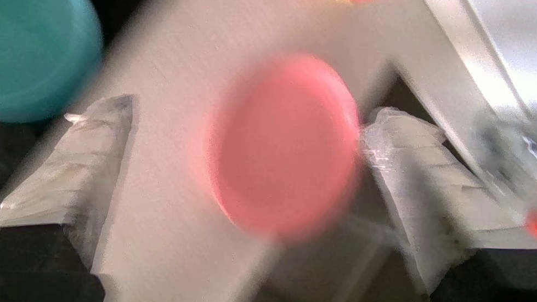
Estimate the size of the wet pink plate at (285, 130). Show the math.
True size ≈ 21.4 cm
Edges: (272, 236), (296, 54)
Apparent size = √((296 − 272)² + (236 − 54)²) = 184 px
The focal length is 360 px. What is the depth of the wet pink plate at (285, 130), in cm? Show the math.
Depth = focal length × true size ÷ apparent size = 360 × 21.4 ÷ 184 = 41.9 cm
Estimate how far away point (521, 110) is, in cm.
56.2
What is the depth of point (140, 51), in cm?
33.0
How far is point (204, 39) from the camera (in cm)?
35.7
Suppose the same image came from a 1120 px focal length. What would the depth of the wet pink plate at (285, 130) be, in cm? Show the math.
Depth = focal length × true size ÷ apparent size = 1120 × 21.4 ÷ 184 = 130.3 cm
